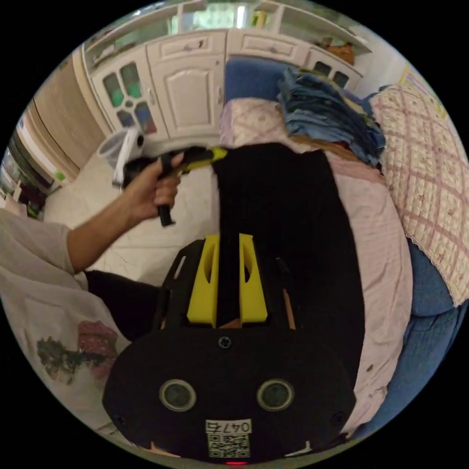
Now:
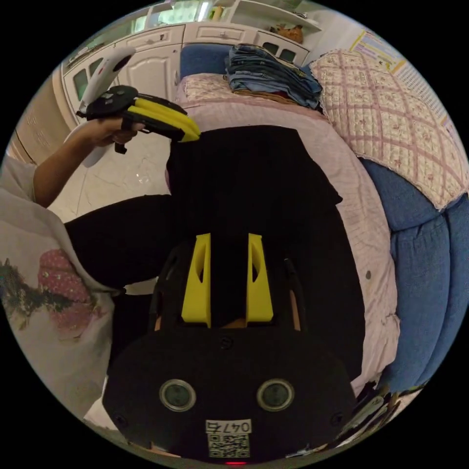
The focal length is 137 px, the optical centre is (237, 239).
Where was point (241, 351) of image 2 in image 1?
on the gripper
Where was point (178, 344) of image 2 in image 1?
on the gripper
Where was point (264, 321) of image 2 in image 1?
on the gripper
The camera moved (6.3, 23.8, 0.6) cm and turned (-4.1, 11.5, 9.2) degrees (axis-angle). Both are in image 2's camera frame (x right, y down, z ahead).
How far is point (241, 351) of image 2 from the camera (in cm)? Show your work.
Match in image 1: it moves with the camera, so can't triangulate
Estimated depth: about 4.2 cm
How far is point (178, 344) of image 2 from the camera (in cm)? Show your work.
Match in image 1: it moves with the camera, so can't triangulate
Estimated depth: about 4.3 cm
